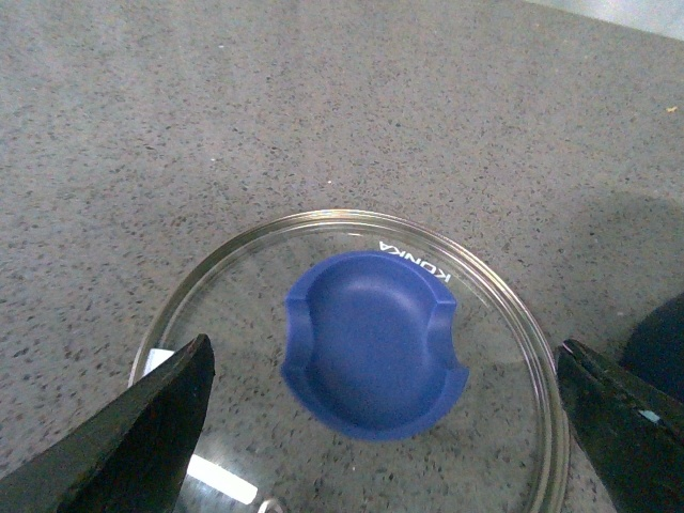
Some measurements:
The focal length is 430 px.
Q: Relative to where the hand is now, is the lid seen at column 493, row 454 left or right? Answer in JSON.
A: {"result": "right"}
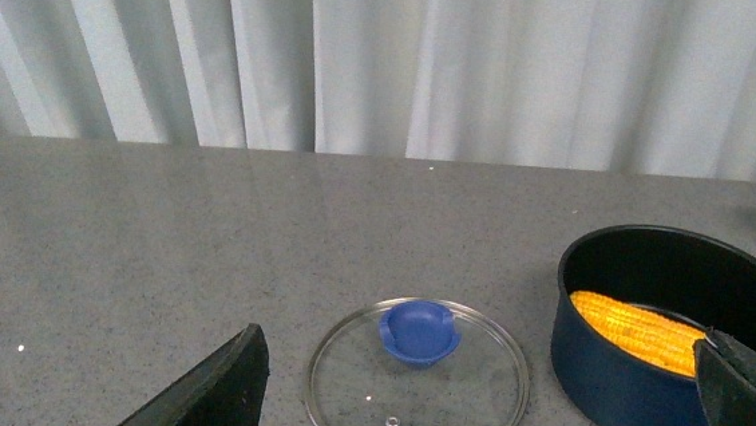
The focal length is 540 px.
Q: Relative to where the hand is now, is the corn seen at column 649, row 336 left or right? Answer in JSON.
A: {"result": "right"}
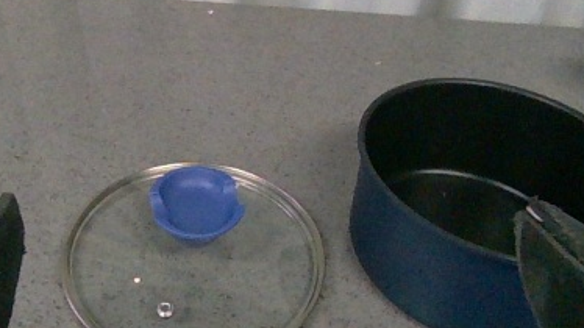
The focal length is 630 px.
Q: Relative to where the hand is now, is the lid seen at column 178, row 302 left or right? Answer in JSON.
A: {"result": "left"}
